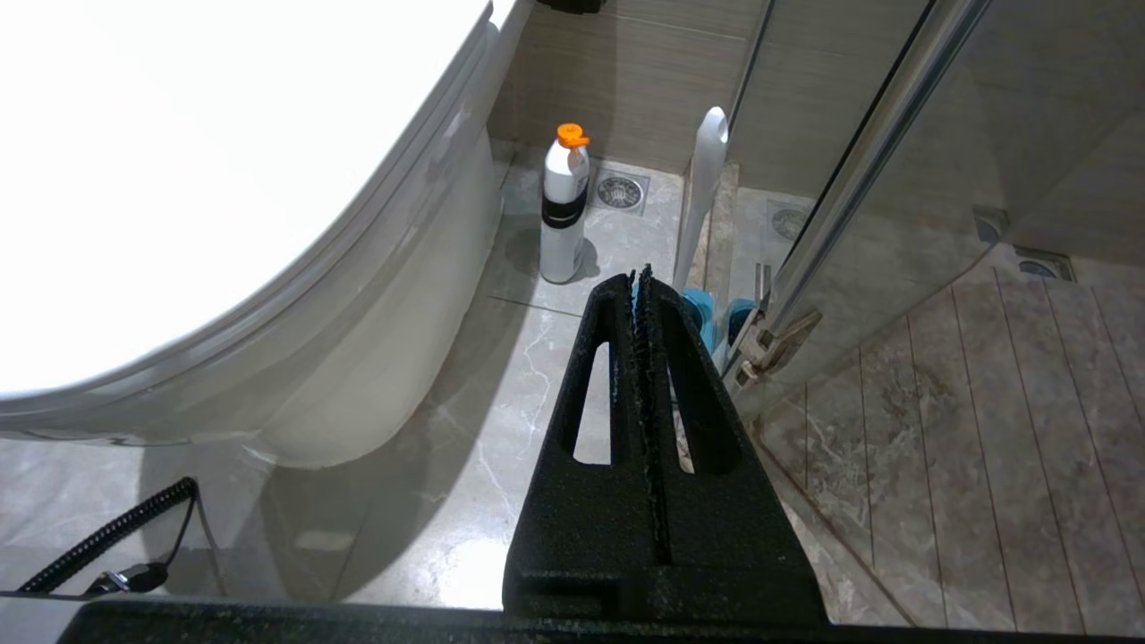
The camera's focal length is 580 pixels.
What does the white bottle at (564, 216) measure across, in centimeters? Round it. 6 centimeters
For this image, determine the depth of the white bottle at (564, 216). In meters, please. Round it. 0.69 meters
